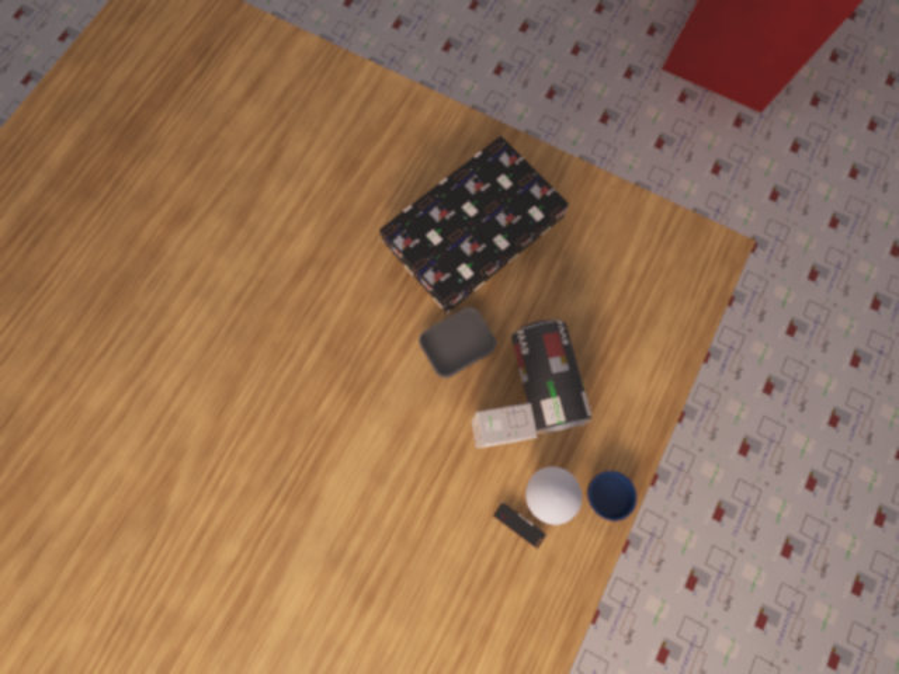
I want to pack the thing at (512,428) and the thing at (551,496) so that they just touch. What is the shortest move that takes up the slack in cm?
3.7
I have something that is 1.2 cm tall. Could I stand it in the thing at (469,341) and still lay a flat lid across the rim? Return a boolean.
False
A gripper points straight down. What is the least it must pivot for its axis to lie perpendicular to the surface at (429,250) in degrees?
0
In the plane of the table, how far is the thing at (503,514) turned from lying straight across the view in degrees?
36
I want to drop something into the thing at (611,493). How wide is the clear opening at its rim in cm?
4.9
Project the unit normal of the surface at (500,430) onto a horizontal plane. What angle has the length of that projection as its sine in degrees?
0
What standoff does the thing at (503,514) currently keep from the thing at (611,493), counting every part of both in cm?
5.9
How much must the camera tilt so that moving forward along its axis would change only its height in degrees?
13
